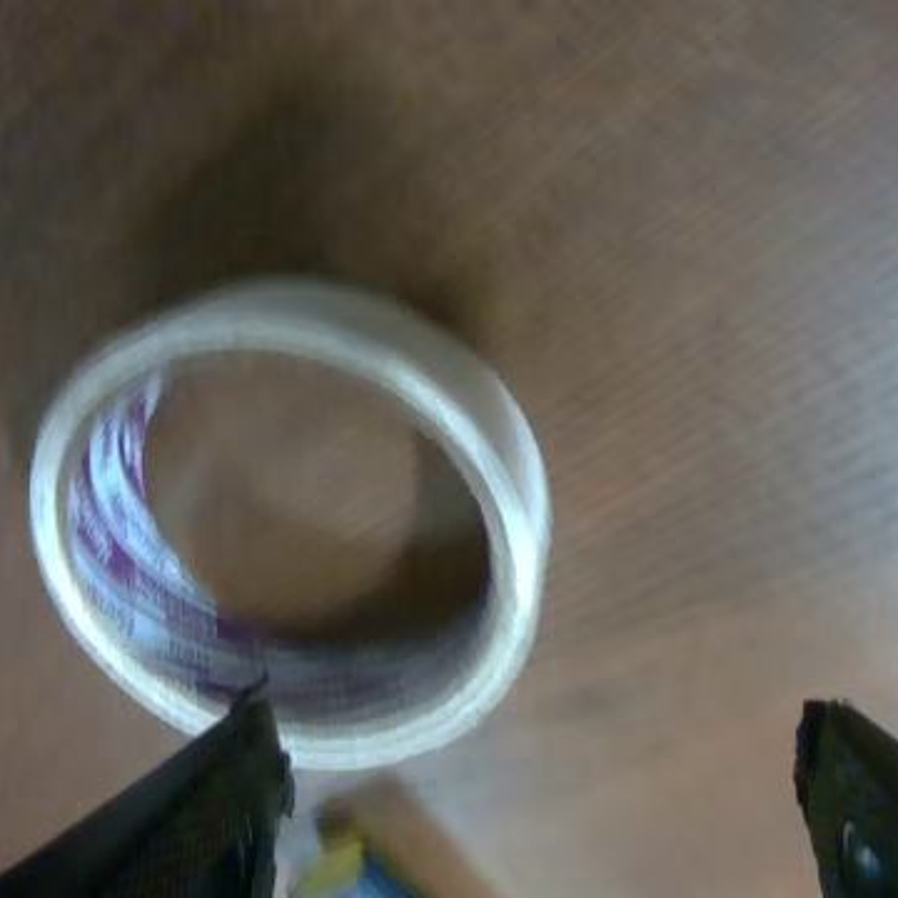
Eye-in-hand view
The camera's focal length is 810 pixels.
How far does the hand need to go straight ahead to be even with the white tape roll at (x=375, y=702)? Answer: 6.3 centimeters
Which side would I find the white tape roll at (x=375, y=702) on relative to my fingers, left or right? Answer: left
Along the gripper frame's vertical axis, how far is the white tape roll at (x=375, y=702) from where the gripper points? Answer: down 5.1 centimeters
